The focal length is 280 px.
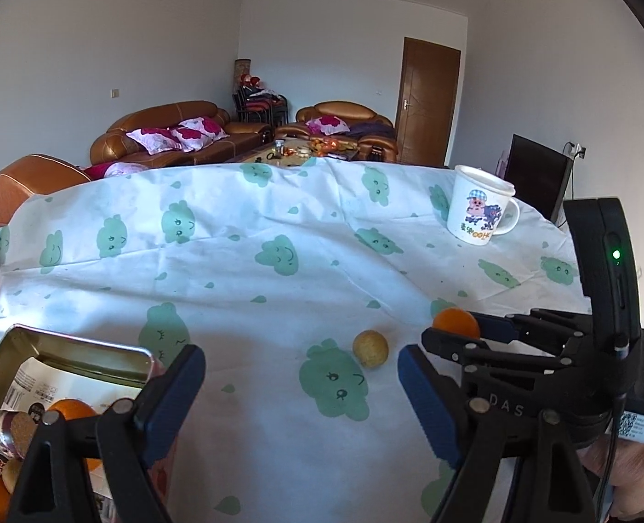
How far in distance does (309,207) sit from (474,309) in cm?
23.4

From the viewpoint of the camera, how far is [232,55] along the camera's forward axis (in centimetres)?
338.7

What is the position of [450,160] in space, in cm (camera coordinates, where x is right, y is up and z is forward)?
(199.4, 155.9, 380.8)

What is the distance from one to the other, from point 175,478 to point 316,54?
4609mm

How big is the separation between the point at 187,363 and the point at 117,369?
4.11 inches

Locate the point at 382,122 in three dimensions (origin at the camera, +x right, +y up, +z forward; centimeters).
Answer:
(83.7, 188.0, 341.1)

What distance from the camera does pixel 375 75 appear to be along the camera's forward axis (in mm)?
3427

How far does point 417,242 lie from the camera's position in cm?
34.8

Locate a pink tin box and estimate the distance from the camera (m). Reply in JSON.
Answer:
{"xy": [79, 349], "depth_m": 0.125}

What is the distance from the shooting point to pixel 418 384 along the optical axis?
90 millimetres

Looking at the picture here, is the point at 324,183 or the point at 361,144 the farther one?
the point at 361,144

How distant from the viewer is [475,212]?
34.2 cm

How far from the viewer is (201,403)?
0.147 metres

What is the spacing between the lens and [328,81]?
141.28 inches

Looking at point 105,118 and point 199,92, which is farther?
point 199,92

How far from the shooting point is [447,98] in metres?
3.387

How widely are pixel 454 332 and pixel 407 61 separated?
4423 mm
